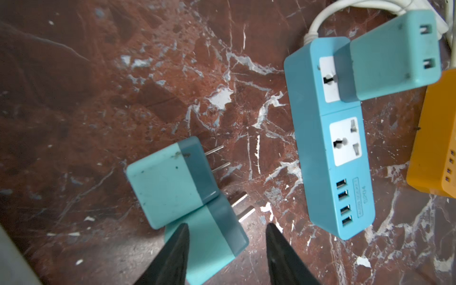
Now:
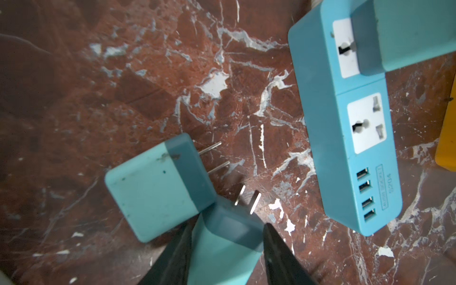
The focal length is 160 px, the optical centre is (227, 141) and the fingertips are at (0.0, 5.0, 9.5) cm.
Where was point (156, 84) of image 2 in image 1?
[172, 93]
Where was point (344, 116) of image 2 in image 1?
[327, 133]
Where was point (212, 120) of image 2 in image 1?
[216, 127]
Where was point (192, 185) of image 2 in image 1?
[199, 181]
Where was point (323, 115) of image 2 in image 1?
[310, 131]
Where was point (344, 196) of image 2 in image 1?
[325, 202]
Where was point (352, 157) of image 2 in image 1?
[332, 168]
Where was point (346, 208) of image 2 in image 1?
[327, 213]
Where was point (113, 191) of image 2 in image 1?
[132, 181]
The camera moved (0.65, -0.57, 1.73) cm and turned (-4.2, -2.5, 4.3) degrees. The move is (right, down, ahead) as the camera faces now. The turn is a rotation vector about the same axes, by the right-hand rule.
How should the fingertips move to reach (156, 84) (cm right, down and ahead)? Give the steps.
In image 1: (172, 93)
Lens distortion: small
Corrected for the turn = (172, 93) rotated by (4.2, 2.5, -4.3) degrees = (175, 85)
Disparity in x = 175 - 156 = 19 px
Pixels from centre = 175 - 227 = -52 px
Depth = (focal length * move right - pixels from centre * move ahead) / disparity = (160 * 0.65 - (-52) * 1.73) / 19 = (104 - (-89.96)) / 19 = 193.96 / 19 = 10.2 cm
Right of the camera ~ -4.5 cm
Down from the camera ~ -3.4 cm
From the fingertips = (right, down, depth) - fingertips = (-4.5, -3.4, 10.2) - (0.0, 5.0, 9.5) = (-4.5, -8.4, 0.7) cm
If I closed now, would that point be between the fingertips? no
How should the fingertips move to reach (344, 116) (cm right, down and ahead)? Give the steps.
In image 1: (327, 133)
Lens distortion: small
Corrected for the turn = (327, 133) rotated by (4.2, 2.5, -4.3) degrees = (336, 113)
Disparity in x = 336 - 344 = -8 px, too small to triangulate
Depth ~ 10.8 cm
Right of the camera = (x - centre x) * depth / focal length = (344 - 227) * 10.8 / 160 = 7.9 cm
Down from the camera = (y - centre y) * depth / focal length = (116 - 141) * 10.8 / 160 = -1.7 cm
From the fingertips = (right, down, depth) - fingertips = (7.9, -1.7, 10.8) - (0.0, 5.0, 9.5) = (7.9, -6.7, 1.3) cm
If I closed now, would that point be between the fingertips? no
